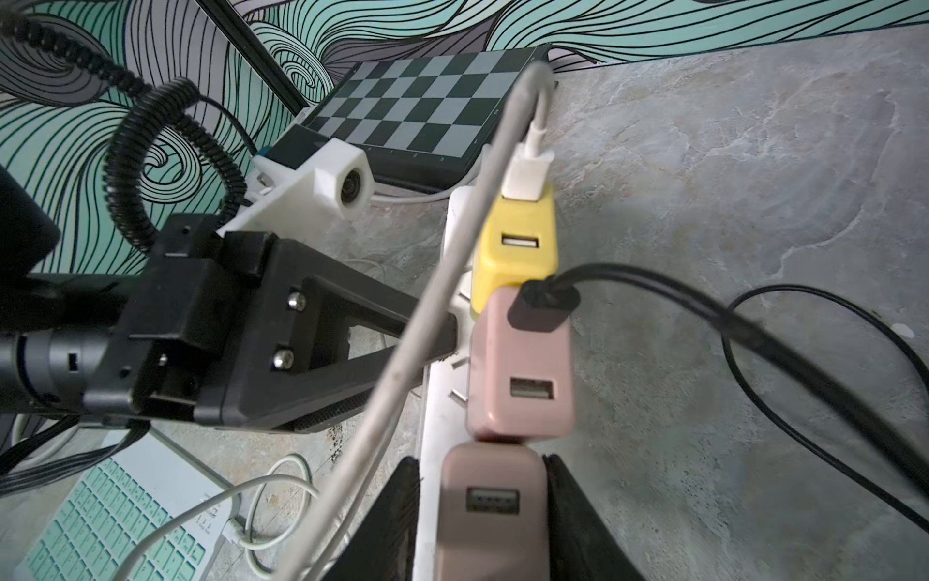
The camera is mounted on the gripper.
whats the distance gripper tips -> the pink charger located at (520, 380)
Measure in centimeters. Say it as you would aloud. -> Three centimetres.
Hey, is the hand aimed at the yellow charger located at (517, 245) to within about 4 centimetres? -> Nope.
